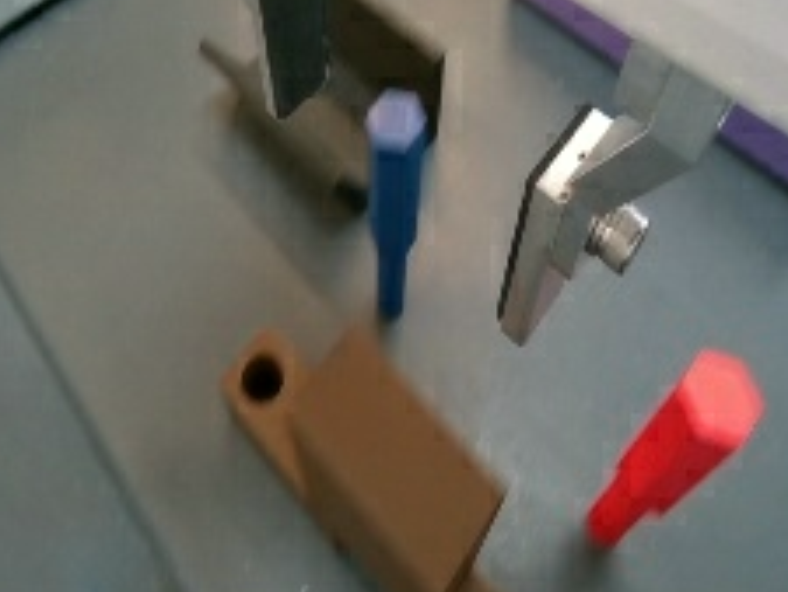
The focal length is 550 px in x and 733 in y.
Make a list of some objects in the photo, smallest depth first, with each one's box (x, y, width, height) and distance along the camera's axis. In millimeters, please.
- red hexagonal peg: [585, 350, 178, 196], 159 mm
- brown block with holes: [224, 329, 98, 193], 261 mm

